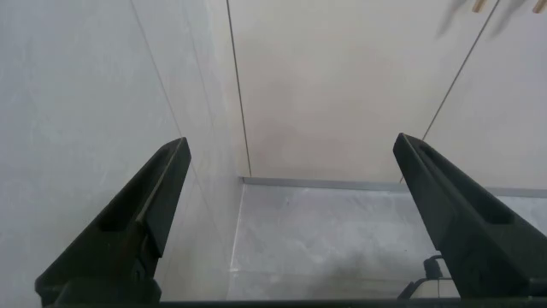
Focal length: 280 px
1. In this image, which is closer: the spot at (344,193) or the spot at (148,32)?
spot at (148,32)
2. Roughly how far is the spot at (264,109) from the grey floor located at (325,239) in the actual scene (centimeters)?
38.4
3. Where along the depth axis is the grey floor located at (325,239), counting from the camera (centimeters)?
71.8
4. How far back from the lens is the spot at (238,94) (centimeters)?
51.7
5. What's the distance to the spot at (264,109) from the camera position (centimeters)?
54.6
